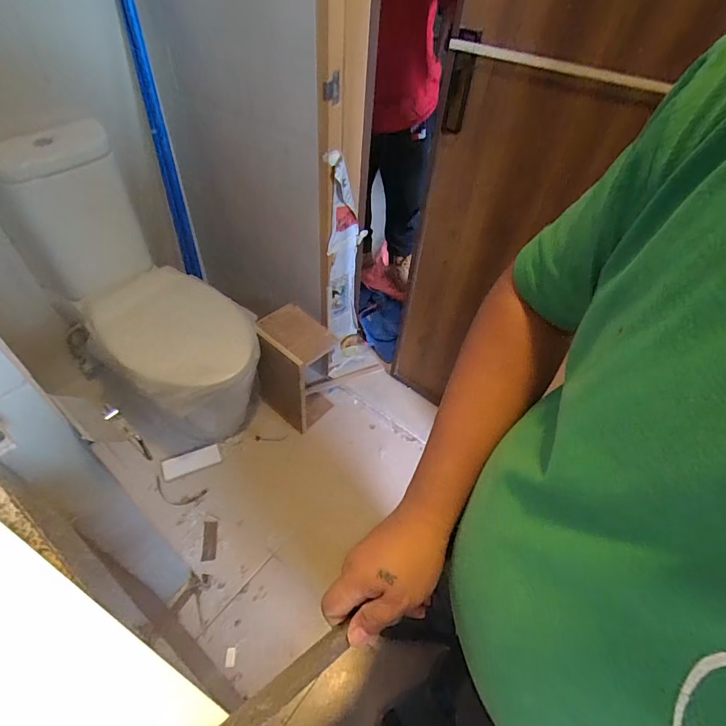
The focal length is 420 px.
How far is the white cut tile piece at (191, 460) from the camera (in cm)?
141.1
